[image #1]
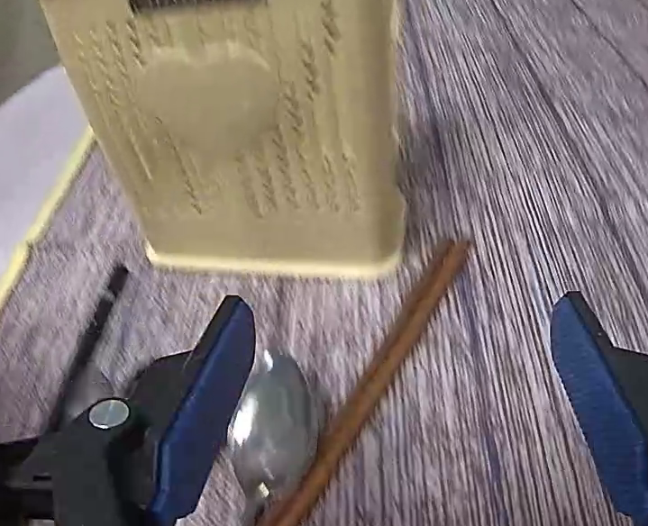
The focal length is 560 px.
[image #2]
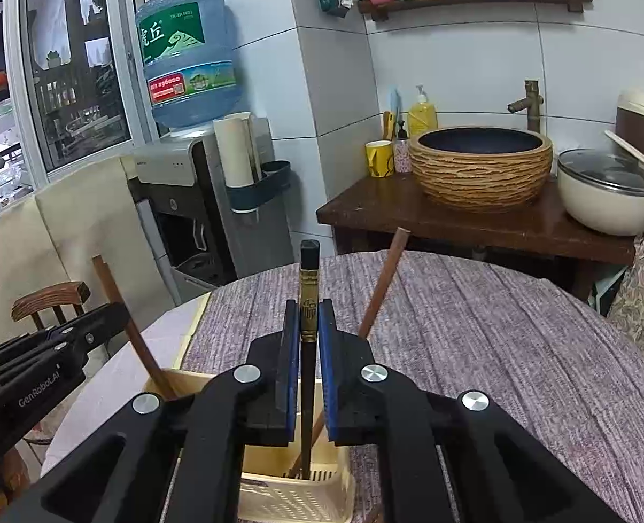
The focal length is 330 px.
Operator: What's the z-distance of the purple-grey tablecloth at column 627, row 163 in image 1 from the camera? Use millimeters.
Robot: It's 285 millimetres away.
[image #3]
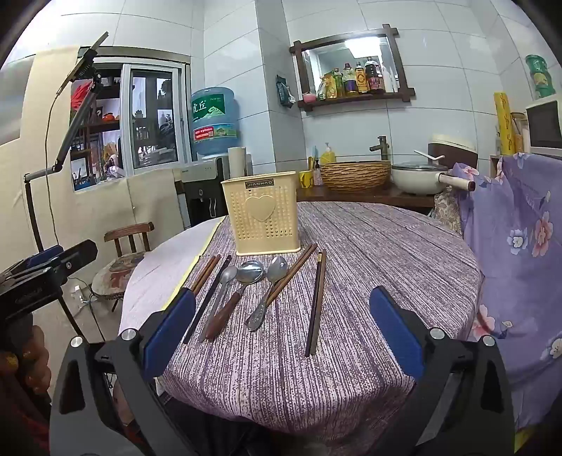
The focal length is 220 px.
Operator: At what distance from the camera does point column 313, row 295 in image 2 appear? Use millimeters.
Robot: I'd estimate 122 millimetres.
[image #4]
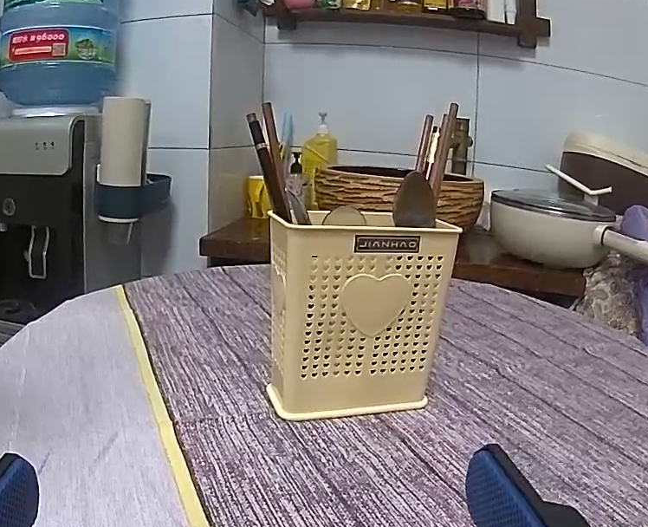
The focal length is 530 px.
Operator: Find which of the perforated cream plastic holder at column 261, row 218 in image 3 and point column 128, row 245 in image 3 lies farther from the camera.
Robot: Point column 128, row 245 in image 3 lies farther out.
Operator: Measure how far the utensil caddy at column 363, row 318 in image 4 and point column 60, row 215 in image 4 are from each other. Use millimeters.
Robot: approx 707 millimetres
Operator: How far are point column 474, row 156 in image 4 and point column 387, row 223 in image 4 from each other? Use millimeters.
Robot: Somewhere around 1045 millimetres.
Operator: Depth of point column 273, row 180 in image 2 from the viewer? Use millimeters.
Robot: Looks like 803 millimetres.
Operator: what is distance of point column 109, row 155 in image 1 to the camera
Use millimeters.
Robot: Depth: 233 millimetres.
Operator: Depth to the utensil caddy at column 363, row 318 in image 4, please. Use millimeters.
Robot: It's about 398 millimetres away.
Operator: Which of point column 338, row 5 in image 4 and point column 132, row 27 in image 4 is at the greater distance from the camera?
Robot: Point column 338, row 5 in image 4.
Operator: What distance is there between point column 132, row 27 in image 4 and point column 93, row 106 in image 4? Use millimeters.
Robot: approx 221 millimetres
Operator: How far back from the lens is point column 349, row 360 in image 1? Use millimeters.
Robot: Depth: 230 millimetres.
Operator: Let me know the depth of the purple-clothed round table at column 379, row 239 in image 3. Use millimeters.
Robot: Estimated at 433 millimetres.
